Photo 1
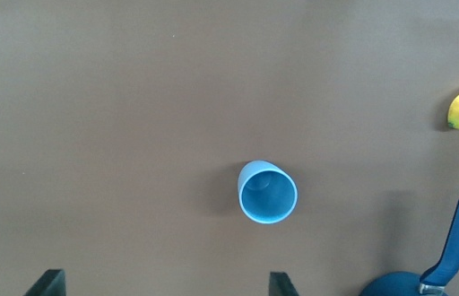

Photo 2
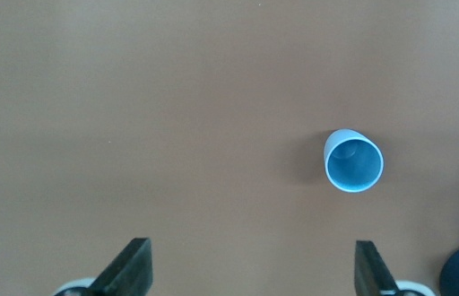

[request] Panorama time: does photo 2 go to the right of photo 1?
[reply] no
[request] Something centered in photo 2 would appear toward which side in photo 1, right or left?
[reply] left
